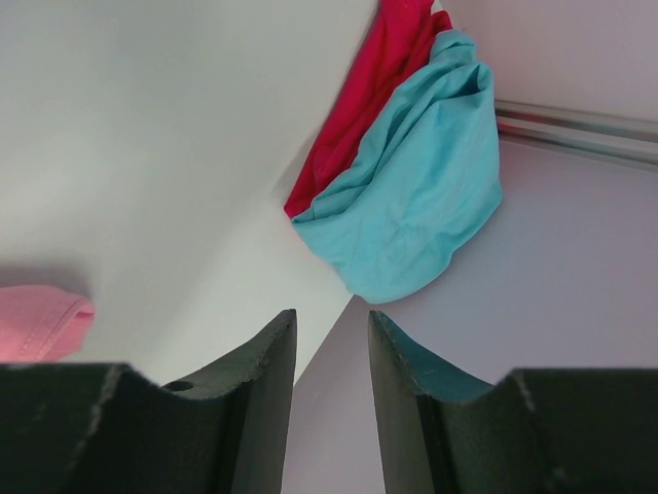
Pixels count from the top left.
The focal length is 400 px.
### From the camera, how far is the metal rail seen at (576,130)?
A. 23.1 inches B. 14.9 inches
B

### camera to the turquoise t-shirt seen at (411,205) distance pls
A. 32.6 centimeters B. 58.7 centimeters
A

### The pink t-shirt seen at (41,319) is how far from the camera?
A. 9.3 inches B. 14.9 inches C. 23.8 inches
A

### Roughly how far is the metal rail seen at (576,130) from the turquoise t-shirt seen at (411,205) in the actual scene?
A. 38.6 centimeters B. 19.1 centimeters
B

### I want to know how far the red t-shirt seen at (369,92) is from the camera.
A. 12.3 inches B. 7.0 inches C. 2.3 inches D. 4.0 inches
A

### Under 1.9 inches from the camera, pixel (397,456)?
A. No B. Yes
A

